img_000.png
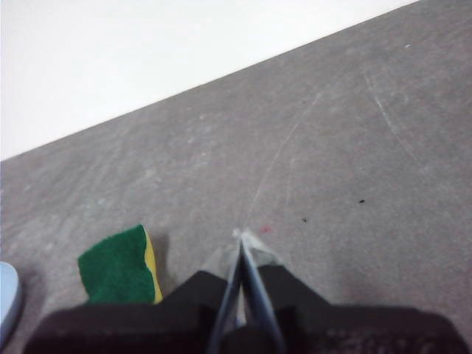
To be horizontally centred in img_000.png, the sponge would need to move right.
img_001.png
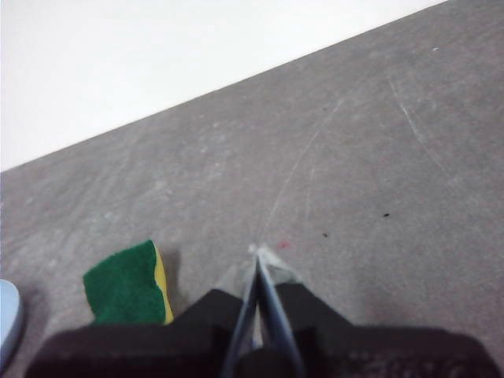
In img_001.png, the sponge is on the left.
